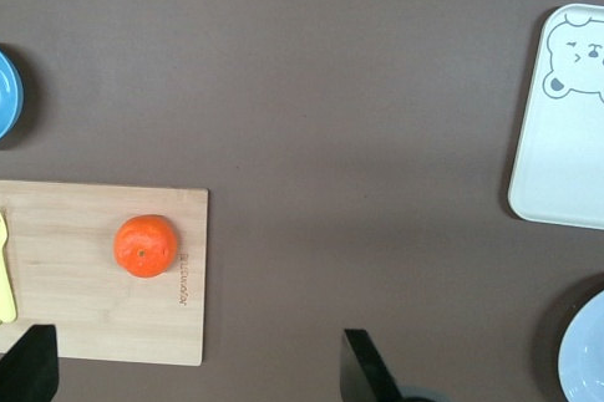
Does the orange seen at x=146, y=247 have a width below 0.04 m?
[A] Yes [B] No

[B] No

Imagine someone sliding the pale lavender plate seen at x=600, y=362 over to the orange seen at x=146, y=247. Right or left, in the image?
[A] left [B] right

[A] left

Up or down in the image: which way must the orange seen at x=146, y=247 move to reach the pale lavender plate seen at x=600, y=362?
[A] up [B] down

[B] down

